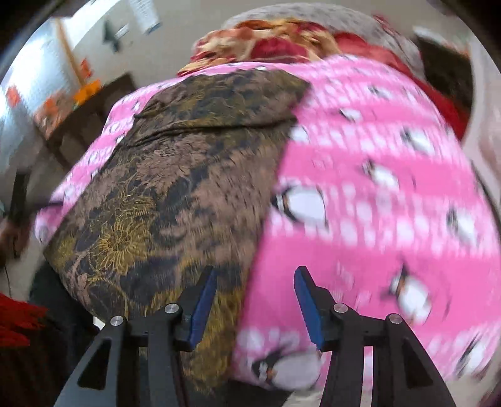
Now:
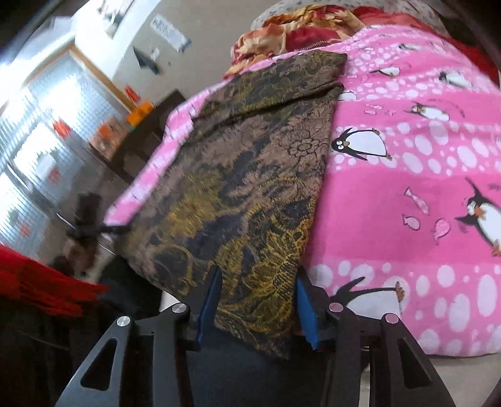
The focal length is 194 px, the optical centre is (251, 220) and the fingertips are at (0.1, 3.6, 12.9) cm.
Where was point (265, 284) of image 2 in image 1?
[202, 342]
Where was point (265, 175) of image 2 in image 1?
[199, 219]
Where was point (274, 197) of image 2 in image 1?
[207, 251]
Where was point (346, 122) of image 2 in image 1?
[291, 172]
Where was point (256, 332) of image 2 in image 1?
[194, 378]
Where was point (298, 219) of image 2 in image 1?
[231, 285]
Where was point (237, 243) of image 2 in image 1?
[171, 295]
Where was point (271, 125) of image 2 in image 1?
[212, 151]
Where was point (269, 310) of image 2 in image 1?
[208, 364]
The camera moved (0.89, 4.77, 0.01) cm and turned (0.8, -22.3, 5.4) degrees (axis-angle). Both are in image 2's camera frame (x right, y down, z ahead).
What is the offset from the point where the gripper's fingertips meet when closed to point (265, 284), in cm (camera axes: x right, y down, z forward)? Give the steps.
Match in image 1: (202, 342)
Lens distortion: too large to triangulate
Depth: about 12.2 cm
Right of the camera: about 0.9 cm
Down from the camera: about 4.2 cm
From the fingertips = (right, down, depth) - fingertips = (0.9, 4.2, 12.2) - (0.1, 3.6, 12.9) = (0.8, 0.6, -0.7) cm
Would closing now pinch that exact spot? yes
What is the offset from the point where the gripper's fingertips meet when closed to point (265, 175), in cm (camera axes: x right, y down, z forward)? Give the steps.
Match in image 1: (199, 219)
Lens distortion: small
With the camera's turn undone = (199, 219) rotated by (-0.8, 22.3, -5.4) degrees = (276, 223)
Disparity in y = 223 - 175 = 48 px
Pixels from centre = 223 - 220 = 3 px
Depth = (focal length * move down - pixels from centre * move ahead) / disparity = (194 * 4.77 - 3 * 0.01) / 48 = (925.38 - 0.03) / 48 = 925.35 / 48 = 19.3 cm
Right of the camera = (x - centre x) * depth / focal length = (265 - 251) * 19.3 / 194 = 1.4 cm
Down from the camera = (y - centre y) * depth / focal length = (175 - 220) * 19.3 / 194 = -4.5 cm
From the fingertips = (right, down, depth) - fingertips = (1.4, -4.5, 19.3) - (0.1, 3.6, 12.9) = (1.3, -8.1, 6.4) cm
Would closing now pinch that exact spot? no
